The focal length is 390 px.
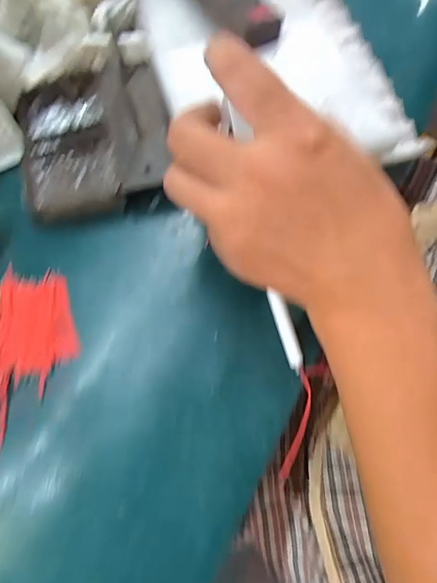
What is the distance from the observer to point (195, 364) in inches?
9.64

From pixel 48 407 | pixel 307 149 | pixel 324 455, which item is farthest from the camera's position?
pixel 324 455

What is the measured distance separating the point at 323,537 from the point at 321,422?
8.0 cm

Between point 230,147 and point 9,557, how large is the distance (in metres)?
0.23

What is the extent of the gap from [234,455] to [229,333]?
0.236ft

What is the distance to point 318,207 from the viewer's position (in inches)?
6.50

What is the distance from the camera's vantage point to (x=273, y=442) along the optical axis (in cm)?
22.5

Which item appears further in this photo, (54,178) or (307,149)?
(54,178)

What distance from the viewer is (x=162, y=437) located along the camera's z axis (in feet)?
0.75

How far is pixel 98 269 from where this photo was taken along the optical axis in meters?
0.26

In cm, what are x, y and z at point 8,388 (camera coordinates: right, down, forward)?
(-12.3, 5.7, 22.7)

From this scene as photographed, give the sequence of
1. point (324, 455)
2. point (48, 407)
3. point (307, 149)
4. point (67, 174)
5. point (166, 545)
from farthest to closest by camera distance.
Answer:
point (324, 455) → point (67, 174) → point (48, 407) → point (166, 545) → point (307, 149)

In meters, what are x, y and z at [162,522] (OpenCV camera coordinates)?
(-0.030, 0.124, 0.207)

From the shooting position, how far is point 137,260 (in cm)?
25.7

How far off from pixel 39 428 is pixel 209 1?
323 mm

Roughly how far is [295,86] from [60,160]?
176mm

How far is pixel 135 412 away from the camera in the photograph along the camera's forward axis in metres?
0.23

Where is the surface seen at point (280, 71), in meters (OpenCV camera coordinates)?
(0.045, -0.160, 0.281)

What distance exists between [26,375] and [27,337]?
0.88 inches

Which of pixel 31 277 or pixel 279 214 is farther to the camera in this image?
pixel 31 277

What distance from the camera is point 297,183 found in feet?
0.53

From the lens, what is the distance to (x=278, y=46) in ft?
0.93

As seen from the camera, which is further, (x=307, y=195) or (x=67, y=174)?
(x=67, y=174)
